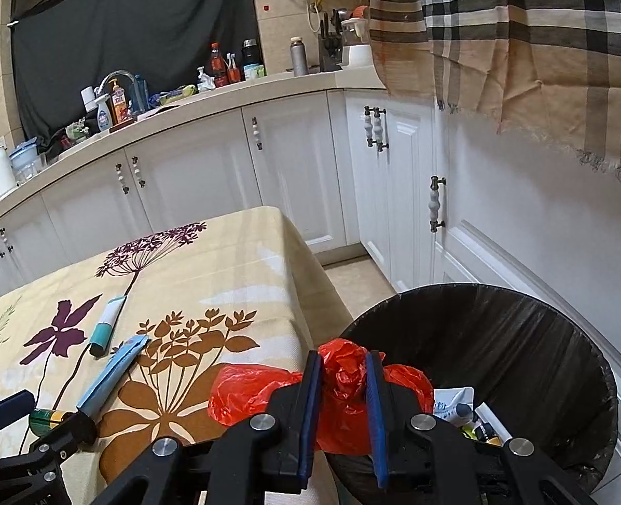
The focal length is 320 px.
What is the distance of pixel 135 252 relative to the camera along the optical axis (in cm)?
38.8

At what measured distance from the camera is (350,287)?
1230 mm

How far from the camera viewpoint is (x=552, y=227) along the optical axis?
0.319 m

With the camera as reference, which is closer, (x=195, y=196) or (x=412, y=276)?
(x=412, y=276)

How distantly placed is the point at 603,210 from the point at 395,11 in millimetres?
431

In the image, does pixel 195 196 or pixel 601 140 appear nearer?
pixel 601 140

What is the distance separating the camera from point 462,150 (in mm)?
480

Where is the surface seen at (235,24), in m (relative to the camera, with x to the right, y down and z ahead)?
(-0.413, -1.169, 1.302)

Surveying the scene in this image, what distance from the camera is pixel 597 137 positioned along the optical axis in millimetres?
179

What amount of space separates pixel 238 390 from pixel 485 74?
15.21 inches

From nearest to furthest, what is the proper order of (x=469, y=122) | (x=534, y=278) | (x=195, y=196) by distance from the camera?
(x=534, y=278)
(x=469, y=122)
(x=195, y=196)

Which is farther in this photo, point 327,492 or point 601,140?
point 601,140

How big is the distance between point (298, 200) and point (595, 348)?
1085mm

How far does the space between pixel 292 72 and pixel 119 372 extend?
1.551 metres

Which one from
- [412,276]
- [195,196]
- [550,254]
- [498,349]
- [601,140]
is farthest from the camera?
[195,196]

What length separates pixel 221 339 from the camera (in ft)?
0.715

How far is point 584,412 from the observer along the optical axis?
0.181 metres

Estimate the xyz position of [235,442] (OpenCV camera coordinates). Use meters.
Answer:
(-0.019, 0.044, 0.064)

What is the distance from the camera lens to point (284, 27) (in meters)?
1.307

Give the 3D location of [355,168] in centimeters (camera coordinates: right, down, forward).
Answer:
(15.8, -30.9, 113.5)

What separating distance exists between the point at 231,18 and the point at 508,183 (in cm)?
158.2

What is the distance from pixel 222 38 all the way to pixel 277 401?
68.78 inches

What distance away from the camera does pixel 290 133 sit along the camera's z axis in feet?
3.497
